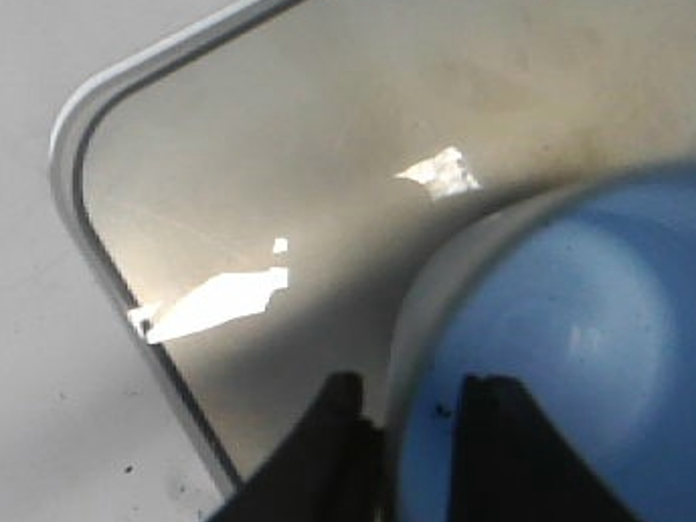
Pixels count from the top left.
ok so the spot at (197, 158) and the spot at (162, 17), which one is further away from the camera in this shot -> spot at (162, 17)
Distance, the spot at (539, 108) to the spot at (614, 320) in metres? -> 0.044
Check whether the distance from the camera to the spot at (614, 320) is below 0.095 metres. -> no
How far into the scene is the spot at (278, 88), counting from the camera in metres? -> 0.187
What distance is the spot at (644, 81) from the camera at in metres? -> 0.188
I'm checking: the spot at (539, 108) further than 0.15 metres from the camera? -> yes
